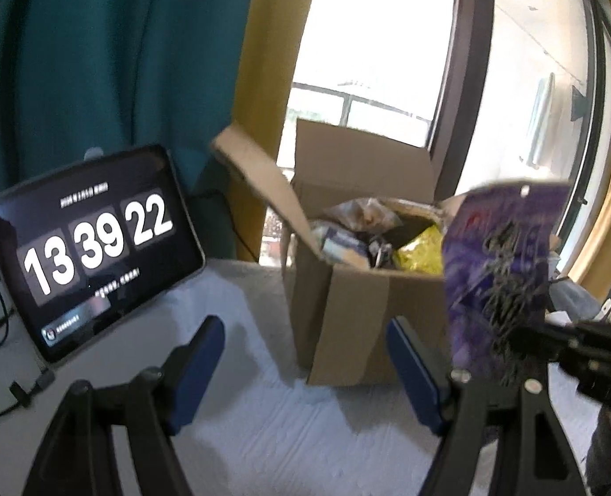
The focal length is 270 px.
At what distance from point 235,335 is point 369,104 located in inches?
76.91

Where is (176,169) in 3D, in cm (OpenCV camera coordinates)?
(-16.6, -10.1, 31.0)

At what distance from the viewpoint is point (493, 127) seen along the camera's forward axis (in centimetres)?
173.5

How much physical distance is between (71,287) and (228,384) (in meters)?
0.187

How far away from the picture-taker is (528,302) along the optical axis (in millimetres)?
131

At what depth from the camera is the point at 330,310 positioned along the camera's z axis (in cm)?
19.5

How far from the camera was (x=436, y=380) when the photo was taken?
71 mm

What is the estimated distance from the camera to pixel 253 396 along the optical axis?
8.57 inches

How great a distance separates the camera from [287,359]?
264mm

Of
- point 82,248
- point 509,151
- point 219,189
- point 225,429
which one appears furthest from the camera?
point 509,151

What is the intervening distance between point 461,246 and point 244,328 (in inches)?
9.26

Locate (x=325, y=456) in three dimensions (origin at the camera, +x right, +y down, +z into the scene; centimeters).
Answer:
(1.7, 17.4, 17.7)

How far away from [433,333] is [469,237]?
0.374 feet

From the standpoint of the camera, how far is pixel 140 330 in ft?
0.794

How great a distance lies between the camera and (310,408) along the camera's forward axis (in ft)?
0.717

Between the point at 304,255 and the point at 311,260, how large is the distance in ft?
0.092

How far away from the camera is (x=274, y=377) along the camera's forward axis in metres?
0.241

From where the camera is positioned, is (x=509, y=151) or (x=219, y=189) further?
(x=509, y=151)

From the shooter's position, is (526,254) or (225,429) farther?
(225,429)

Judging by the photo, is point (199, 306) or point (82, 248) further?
point (199, 306)

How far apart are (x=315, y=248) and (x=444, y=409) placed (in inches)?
5.91

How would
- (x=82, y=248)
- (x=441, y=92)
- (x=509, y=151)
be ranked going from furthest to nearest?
(x=509, y=151), (x=441, y=92), (x=82, y=248)

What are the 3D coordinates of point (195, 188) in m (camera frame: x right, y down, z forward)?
(-0.146, -0.079, 0.334)
